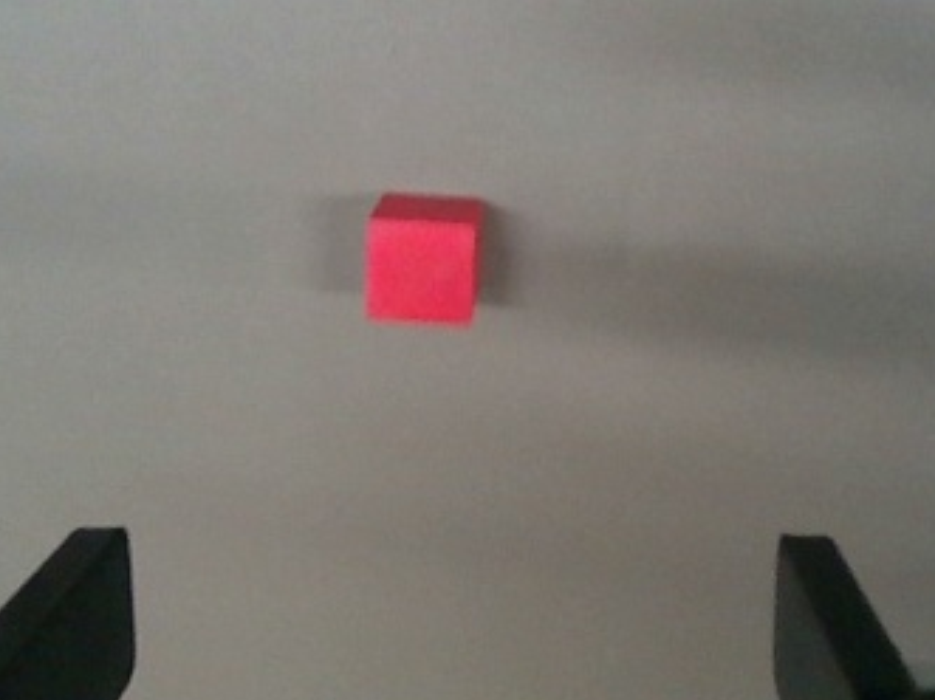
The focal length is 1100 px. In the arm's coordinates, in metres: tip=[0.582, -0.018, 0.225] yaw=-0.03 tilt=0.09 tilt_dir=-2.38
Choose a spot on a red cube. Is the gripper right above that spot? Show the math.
Red cube: at (419, 258)
Going straight down, the gripper lands at: (534, 283)
Offset right in the image ≈ -0.034 m
Offset up in the image ≈ 0.014 m
Image right, in the arm's axes = (cos(yaw), sin(yaw)) = (cos(-0.03), sin(-0.03)) = (1.000, -0.030)
Image up, in the arm's axes = (-sin(yaw), cos(yaw)) = (0.030, 1.000)
Move = offset right × image right + offset up × image up = -0.034 × (1.000, -0.030) + 0.014 × (0.030, 1.000) = (-0.034, 0.015) m
Target = tip + move = (0.582, -0.018) + (-0.034, 0.015) = (0.548, -0.003) m
Distance to move = √((-0.034)² + 0.015²) = 0.037 m
Lined up (within 0.02 m)? 0.037 ≥ 0.02, so no
